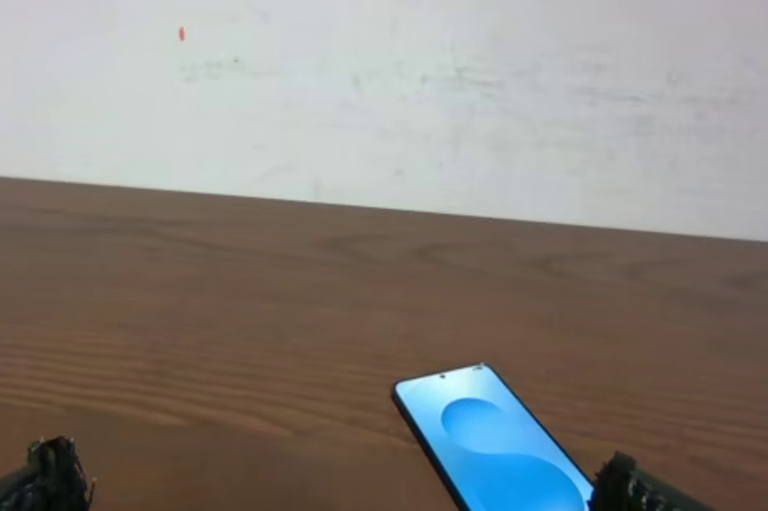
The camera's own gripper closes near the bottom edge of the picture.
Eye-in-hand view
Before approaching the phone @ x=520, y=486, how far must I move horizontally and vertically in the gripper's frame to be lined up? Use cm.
right: 9.7, then down: 14.2
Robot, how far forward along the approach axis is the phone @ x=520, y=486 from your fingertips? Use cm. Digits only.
14.3
